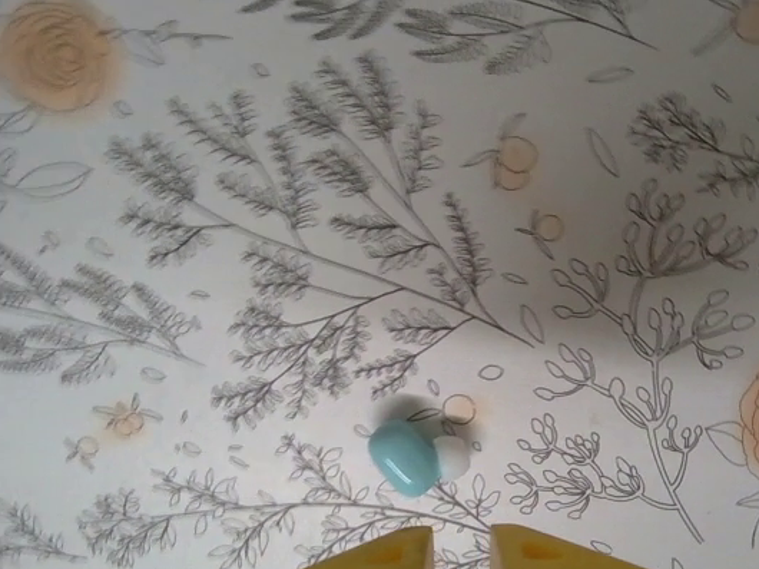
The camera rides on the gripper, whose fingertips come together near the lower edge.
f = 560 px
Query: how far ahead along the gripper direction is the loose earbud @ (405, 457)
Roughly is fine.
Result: 5 cm or so.
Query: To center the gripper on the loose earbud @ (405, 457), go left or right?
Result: The loose earbud @ (405, 457)? left.
